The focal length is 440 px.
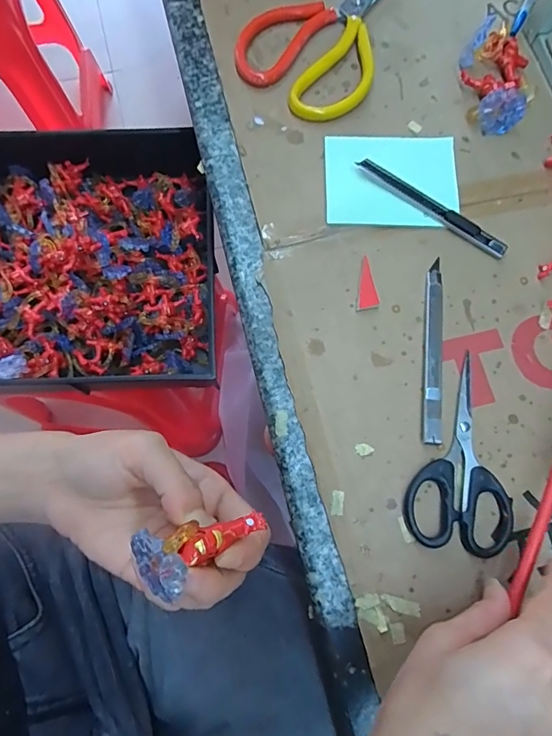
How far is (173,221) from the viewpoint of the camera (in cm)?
56.4

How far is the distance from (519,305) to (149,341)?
0.400 m

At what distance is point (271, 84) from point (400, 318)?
0.221m

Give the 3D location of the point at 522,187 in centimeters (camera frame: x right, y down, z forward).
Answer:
(19.3, -14.2, 34.6)

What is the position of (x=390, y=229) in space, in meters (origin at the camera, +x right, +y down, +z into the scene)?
(0.085, -0.103, 0.329)

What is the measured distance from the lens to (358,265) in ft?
1.055

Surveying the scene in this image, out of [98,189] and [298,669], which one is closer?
[298,669]

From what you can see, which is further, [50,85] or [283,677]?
[50,85]

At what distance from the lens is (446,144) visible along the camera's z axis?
346mm

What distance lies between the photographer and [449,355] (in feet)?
1.019

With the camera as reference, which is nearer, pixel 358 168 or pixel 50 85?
pixel 358 168

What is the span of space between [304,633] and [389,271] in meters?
0.276

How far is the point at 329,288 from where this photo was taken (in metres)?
0.319

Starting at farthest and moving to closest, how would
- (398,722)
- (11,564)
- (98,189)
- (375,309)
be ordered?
1. (98,189)
2. (11,564)
3. (375,309)
4. (398,722)

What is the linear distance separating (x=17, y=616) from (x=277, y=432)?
22.2 cm

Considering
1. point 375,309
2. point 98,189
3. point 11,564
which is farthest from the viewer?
point 98,189

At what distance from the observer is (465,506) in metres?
0.281

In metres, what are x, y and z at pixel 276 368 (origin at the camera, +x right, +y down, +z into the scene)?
(0.000, 0.001, 0.312)

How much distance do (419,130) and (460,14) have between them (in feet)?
0.431

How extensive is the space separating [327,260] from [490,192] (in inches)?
5.58

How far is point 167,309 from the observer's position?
51.5 cm

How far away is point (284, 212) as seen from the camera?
329mm

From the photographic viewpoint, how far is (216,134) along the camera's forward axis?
355mm
